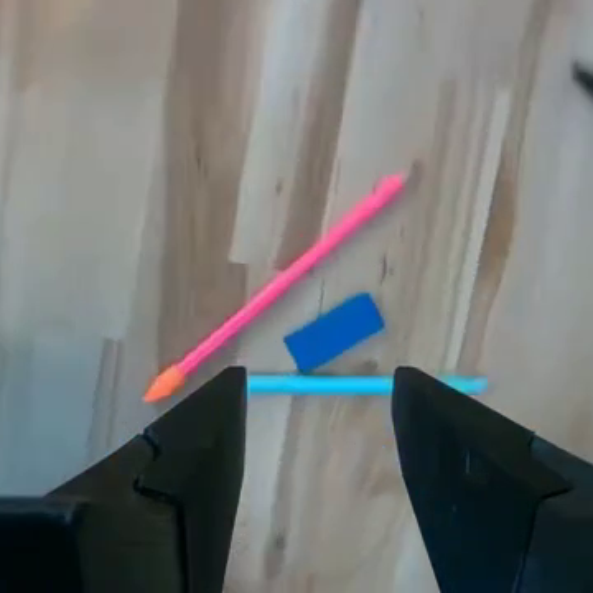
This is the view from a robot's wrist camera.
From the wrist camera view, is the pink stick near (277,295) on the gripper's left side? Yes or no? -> Yes.
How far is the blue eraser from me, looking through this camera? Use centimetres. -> 28.1 centimeters.
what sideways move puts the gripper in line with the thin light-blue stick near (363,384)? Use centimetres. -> 3.3 centimeters to the right.
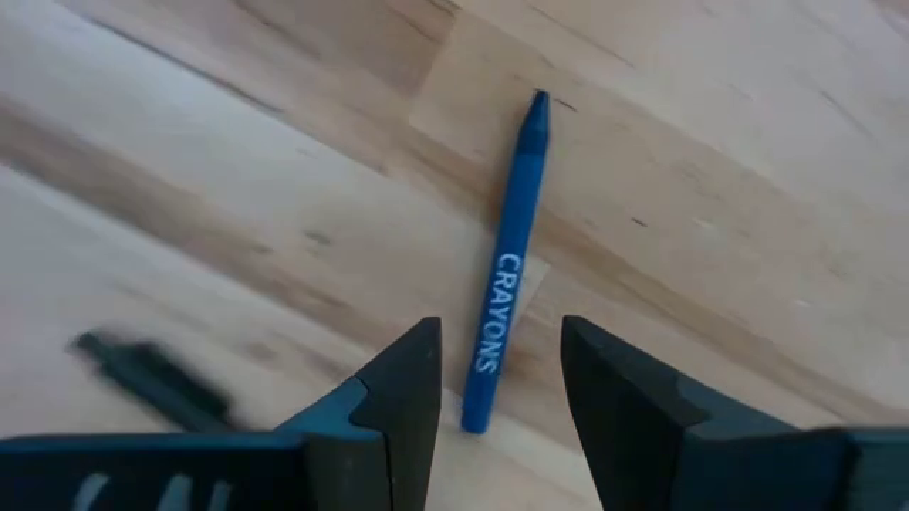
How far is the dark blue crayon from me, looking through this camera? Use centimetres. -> 11.3 centimeters.
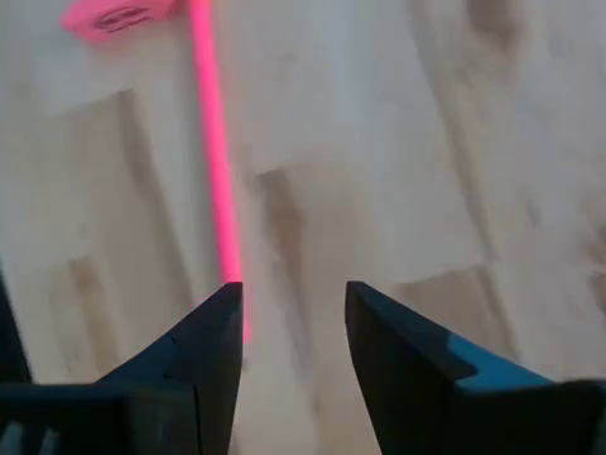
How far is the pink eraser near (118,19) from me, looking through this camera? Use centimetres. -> 18.4 centimeters.
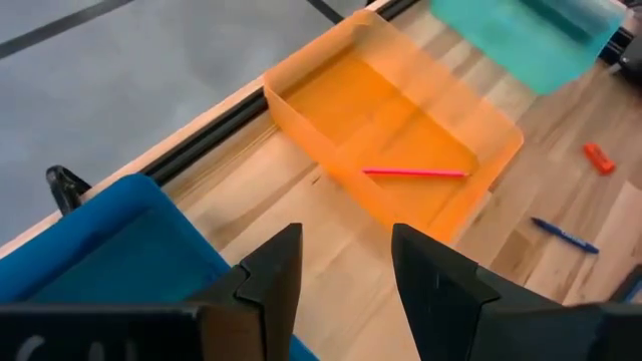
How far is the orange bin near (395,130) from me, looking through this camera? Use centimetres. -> 43.2 centimeters.
